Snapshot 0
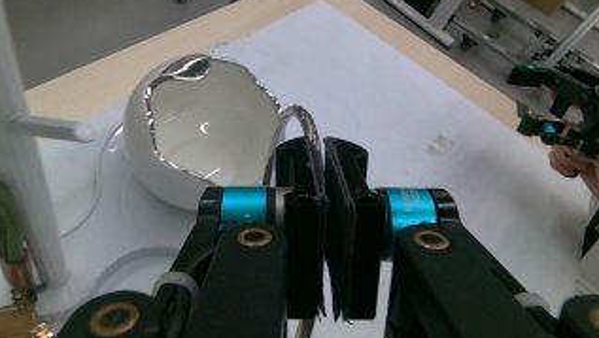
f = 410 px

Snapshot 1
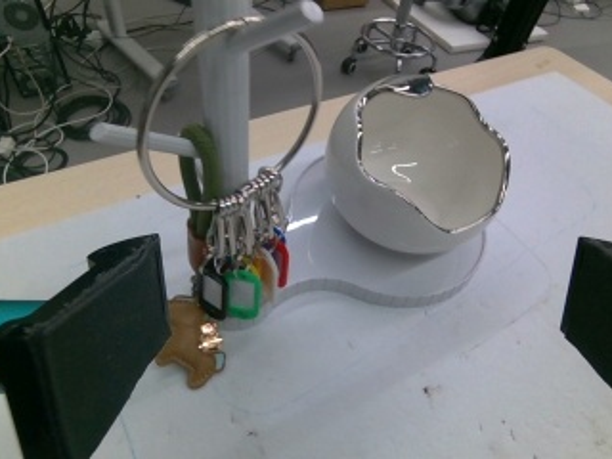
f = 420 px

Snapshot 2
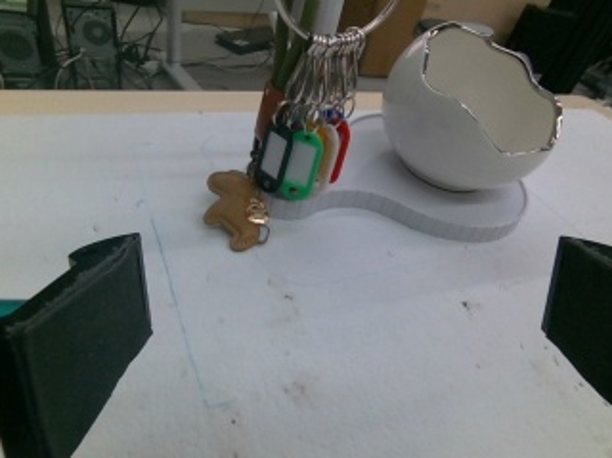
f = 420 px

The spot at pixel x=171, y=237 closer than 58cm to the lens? Yes
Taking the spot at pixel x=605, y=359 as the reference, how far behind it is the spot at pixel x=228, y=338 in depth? 13.2cm
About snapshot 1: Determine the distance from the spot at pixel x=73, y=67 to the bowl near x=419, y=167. 158.9cm
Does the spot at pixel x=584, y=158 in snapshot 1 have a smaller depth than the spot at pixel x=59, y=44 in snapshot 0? Yes
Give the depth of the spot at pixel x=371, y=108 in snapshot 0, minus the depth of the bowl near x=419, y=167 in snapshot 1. 20.6cm
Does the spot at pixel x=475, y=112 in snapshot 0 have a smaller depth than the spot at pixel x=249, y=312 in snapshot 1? No
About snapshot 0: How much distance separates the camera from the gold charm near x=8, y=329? 26.1cm
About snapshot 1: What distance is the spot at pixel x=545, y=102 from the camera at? 52.3cm
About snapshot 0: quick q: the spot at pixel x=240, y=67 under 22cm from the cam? No
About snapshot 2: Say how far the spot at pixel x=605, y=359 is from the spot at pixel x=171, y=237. 22.2cm
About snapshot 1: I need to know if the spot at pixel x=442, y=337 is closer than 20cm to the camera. No
